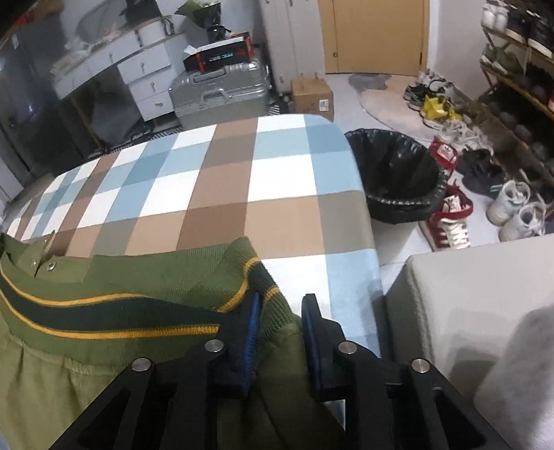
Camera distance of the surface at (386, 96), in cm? The surface at (386, 96) sits about 117.8 centimeters away.
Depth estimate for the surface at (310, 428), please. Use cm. Approximately 7.8 centimeters.
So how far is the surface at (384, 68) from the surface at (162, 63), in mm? ~1456 millimeters
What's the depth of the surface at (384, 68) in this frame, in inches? It's 54.3 inches away.
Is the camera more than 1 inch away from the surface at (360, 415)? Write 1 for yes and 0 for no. 1
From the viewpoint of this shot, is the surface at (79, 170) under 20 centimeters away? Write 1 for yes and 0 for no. 0
